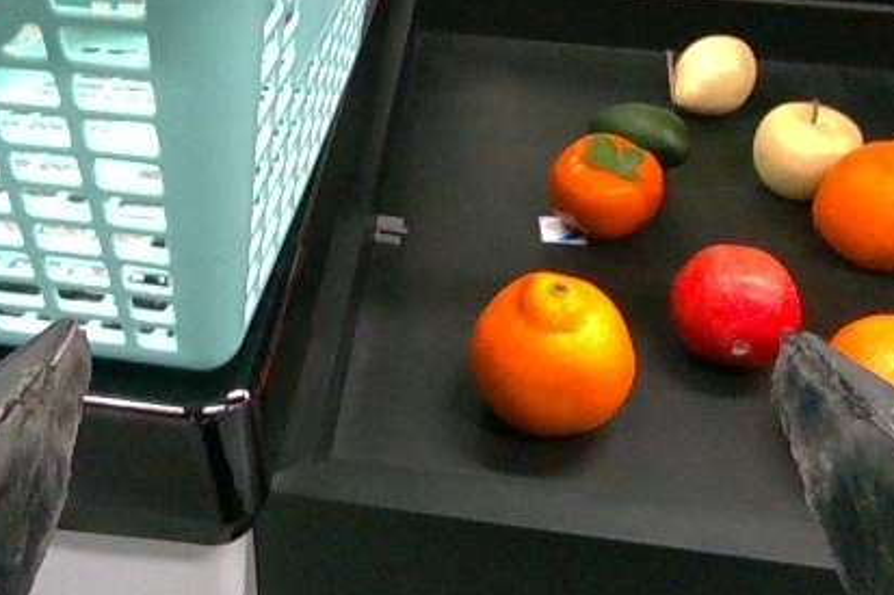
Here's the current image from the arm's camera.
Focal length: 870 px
Question: How much more must the gripper move forward for its fingers to be level with the turquoise basket at [31, 35]?
Answer: 139 millimetres

Question: In which direction and by how much should the end effector translate sideways to align with the turquoise basket at [31, 35]?
Answer: left: 94 millimetres

